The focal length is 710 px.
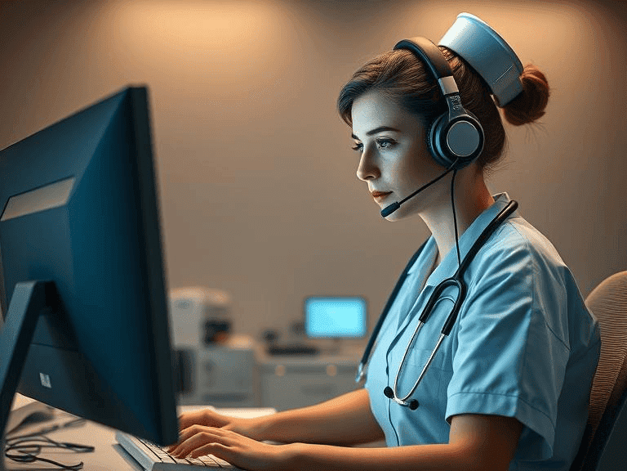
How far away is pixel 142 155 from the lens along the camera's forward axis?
69cm

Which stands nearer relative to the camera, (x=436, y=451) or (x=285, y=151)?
(x=436, y=451)

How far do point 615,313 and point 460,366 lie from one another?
36cm

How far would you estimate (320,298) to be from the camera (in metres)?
4.03

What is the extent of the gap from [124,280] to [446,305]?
645 millimetres

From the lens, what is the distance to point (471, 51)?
130 cm

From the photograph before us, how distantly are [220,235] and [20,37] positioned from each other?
1.61 metres

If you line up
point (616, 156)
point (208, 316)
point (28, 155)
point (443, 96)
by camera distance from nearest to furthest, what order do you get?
point (28, 155), point (443, 96), point (208, 316), point (616, 156)

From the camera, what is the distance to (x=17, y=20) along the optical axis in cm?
405

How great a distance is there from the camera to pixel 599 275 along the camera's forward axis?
4387 millimetres

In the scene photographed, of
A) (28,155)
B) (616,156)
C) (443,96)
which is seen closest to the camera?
(28,155)

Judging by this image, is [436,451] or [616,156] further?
[616,156]

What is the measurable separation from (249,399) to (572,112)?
2616mm

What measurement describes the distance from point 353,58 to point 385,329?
9.83ft

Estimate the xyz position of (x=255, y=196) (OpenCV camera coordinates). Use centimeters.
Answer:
(-34, -23, 417)

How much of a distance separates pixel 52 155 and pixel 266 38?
3.48 m

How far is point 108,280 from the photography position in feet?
2.45

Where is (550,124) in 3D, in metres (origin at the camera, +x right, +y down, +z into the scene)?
(1.45, -0.68, 4.35)

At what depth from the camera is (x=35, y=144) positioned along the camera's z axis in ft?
3.10

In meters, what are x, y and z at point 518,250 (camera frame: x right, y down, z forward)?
(0.32, 0.02, 1.11)

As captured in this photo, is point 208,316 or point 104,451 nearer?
point 104,451

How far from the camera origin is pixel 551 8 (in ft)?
14.4

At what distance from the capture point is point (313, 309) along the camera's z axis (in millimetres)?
4031
